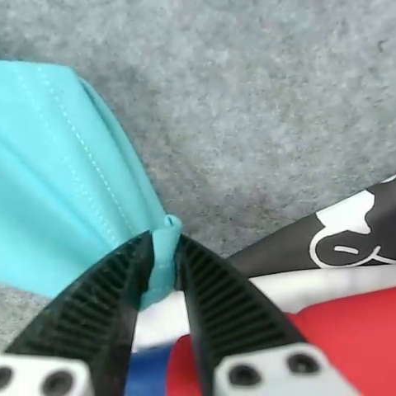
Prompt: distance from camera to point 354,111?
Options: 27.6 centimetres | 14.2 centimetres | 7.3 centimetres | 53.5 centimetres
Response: 14.2 centimetres

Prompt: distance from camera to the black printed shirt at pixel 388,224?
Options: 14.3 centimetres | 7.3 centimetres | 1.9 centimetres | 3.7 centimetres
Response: 14.3 centimetres

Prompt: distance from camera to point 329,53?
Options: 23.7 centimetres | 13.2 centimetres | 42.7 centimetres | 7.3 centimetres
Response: 13.2 centimetres

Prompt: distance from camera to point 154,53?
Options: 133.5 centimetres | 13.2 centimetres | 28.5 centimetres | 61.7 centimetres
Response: 13.2 centimetres

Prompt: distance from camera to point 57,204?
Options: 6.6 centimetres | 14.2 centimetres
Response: 14.2 centimetres

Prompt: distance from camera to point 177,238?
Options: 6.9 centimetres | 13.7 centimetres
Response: 13.7 centimetres

